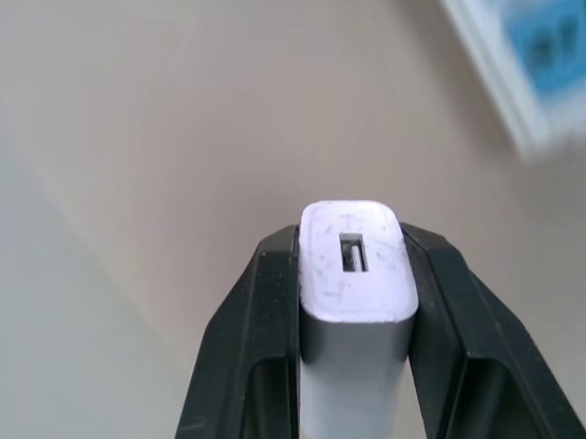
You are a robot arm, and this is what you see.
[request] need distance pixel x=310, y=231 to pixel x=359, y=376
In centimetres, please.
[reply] Approx. 3.1 centimetres.
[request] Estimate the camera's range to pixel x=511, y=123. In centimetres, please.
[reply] Approx. 17.1 centimetres.
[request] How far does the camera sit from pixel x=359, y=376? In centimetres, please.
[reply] Approx. 8.3 centimetres.
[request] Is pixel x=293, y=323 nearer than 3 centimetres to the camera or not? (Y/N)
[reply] N.
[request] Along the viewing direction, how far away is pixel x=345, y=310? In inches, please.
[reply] Approx. 2.9 inches.
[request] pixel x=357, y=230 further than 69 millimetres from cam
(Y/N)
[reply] Y.
